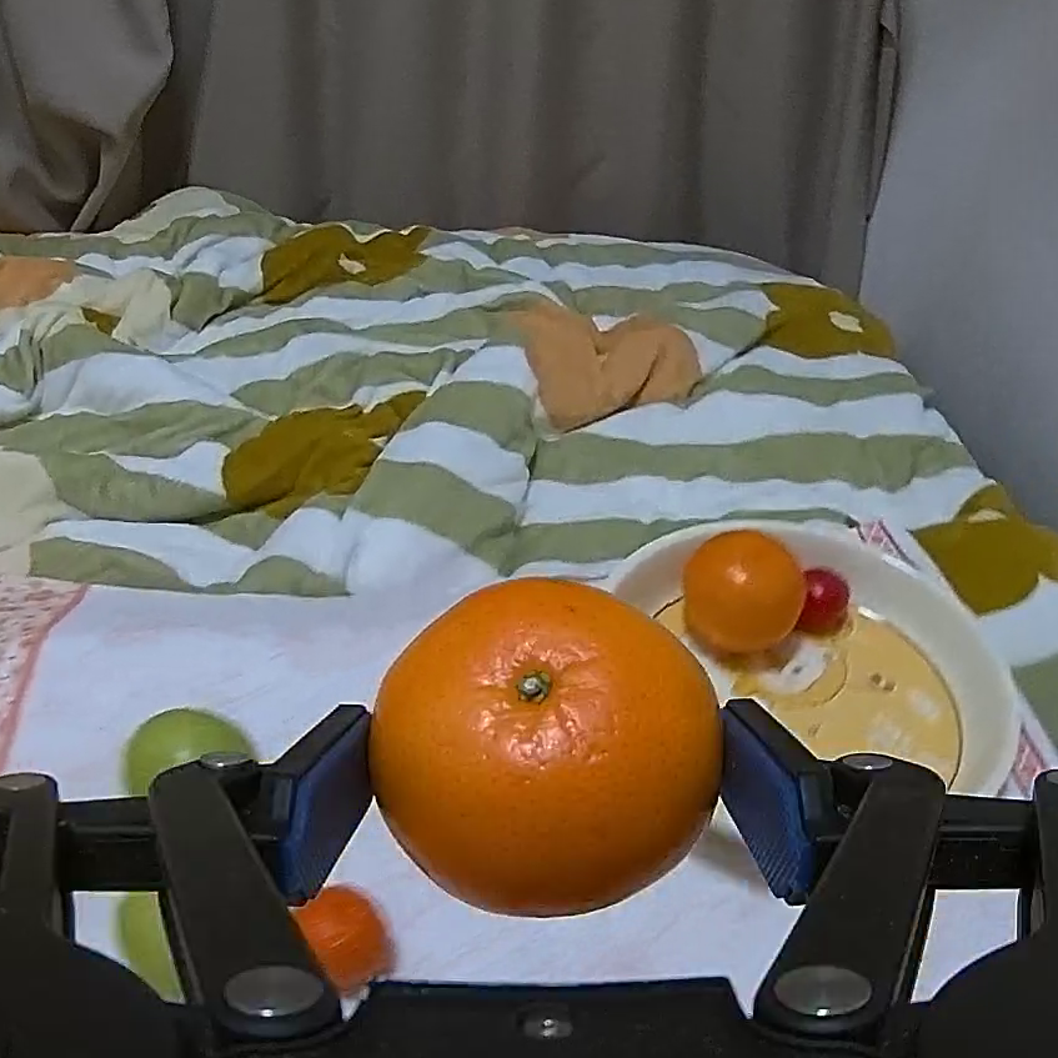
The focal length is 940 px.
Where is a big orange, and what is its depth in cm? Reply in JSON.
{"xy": [545, 742], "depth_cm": 12.8}
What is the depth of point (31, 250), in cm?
116.4
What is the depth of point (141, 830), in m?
0.097
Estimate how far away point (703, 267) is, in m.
1.322
